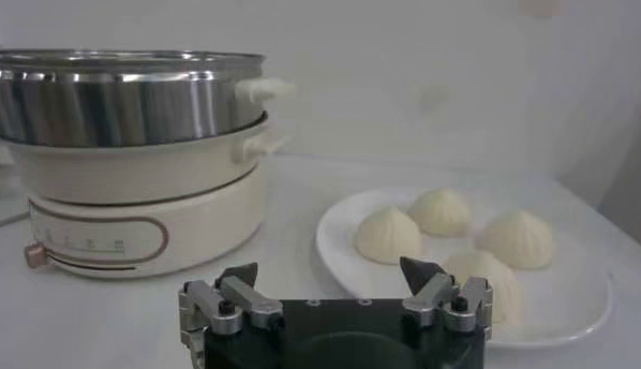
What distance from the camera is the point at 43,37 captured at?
0.78 m

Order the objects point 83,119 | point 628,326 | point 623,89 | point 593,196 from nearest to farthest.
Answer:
point 83,119, point 628,326, point 623,89, point 593,196

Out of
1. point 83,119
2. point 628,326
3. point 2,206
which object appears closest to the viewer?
point 83,119

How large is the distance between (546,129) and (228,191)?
24.77 inches

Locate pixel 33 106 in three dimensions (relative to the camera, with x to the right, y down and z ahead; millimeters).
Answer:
(-236, -64, 284)

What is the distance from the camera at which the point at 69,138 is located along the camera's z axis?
293 millimetres

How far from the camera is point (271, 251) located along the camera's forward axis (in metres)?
0.44

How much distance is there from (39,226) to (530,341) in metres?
0.47

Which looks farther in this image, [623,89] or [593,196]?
[593,196]

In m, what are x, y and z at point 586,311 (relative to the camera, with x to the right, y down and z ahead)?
(0.248, 0.118, 0.330)

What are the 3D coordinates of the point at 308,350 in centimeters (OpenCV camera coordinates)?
(-0.5, 6.3, 13.3)

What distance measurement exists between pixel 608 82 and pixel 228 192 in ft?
2.29

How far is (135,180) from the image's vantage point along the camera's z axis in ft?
1.05

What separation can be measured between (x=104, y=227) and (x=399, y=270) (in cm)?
30.8

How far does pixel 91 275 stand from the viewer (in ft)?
1.18

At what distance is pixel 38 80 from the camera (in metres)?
0.27

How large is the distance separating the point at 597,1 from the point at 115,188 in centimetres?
78.0

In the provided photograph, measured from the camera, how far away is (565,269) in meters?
0.40

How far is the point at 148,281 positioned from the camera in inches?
14.89

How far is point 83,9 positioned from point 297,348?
914mm

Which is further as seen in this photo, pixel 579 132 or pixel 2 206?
pixel 579 132

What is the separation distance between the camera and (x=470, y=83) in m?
0.68

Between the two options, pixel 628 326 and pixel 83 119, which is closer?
pixel 83 119
